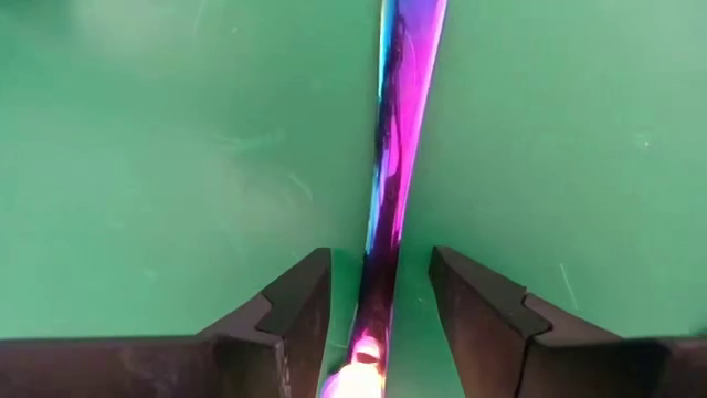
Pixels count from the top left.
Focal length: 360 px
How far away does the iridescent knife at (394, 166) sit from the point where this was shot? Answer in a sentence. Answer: The camera sees the iridescent knife at (394, 166) at a depth of 10.2 centimetres.
